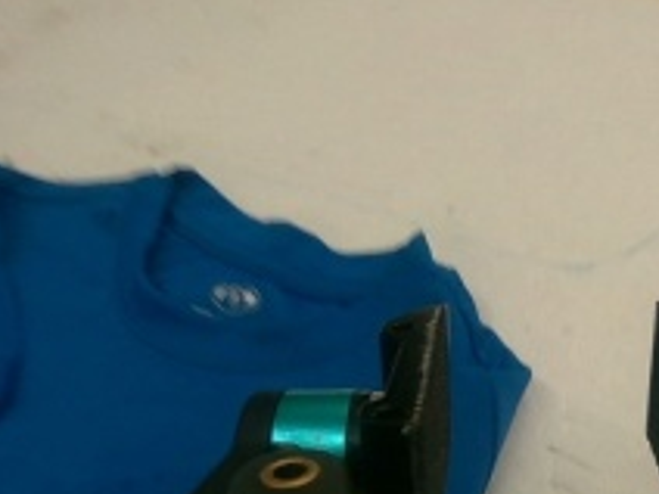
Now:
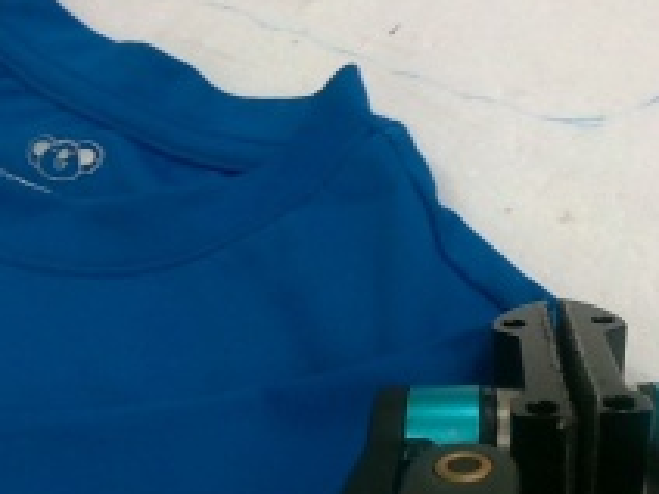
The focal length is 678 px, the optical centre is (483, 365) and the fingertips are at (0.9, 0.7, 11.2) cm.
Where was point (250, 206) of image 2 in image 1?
[356, 325]
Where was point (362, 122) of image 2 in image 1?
[427, 269]
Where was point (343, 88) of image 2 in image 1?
[415, 247]
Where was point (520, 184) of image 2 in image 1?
[536, 310]
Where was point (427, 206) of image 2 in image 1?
[468, 324]
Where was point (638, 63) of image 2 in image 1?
[618, 227]
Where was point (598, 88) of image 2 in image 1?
[590, 244]
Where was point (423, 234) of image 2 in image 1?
[469, 343]
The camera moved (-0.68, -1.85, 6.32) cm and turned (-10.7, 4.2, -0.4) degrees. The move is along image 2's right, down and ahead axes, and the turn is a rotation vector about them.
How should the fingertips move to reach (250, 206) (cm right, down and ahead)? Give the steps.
Match in image 1: (356, 325)
Lens distortion: small
Corrected for the turn = (356, 325) rotated by (10.7, -4.2, 0.4) degrees = (300, 192)
Disparity in x = 300 − 250 = 50 px
Pixels from centre = 300 − 483 = -183 px
Depth = (focal length × move right − pixels from centre × move ahead) ÷ disparity = (678 × (-0.68) − (-183) × 6.32) ÷ 50 = (-461.04 − (-1156.56)) ÷ 50 = 695.52 ÷ 50 = 13.9 cm
Right of the camera = (x − centre x) × depth ÷ focal length = (250 − 483) × 13.9 ÷ 678 = -4.8 cm
Down from the camera = (y − centre y) × depth ÷ focal length = (206 − 365) × 13.9 ÷ 678 = -3.3 cm
Offset = (right, down, depth) − fingertips = (-4.8, -3.3, 13.9) − (0.9, 0.7, 11.2) = (-5.7, -4.0, 2.7) cm
Between the fingers? no
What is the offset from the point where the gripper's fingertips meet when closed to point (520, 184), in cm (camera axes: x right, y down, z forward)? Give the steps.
Match in image 1: (536, 310)
Lens distortion: small
Corrected for the turn = (536, 310) rotated by (10.7, -4.2, 0.4) degrees = (488, 180)
Disparity in x = 488 − 520 = -32 px
Pixels from centre = 488 − 483 = 5 px
Depth = (focal length × move right − pixels from centre × move ahead) ÷ disparity = (678 × (-0.68) − 5 × 6.32) ÷ (-32) = (-461.04 − 31.6) ÷ (-32) = -492.64 ÷ (-32) = 15.4 cm
Right of the camera = (x − centre x) × depth ÷ focal length = (520 − 483) × 15.4 ÷ 678 = 0.8 cm
Down from the camera = (y − centre y) × depth ÷ focal length = (184 − 365) × 15.4 ÷ 678 = -4.1 cm
Offset = (right, down, depth) − fingertips = (0.8, -4.1, 15.4) − (0.9, 0.7, 11.2) = (-0.1, -4.8, 4.2) cm
Between the fingers? no
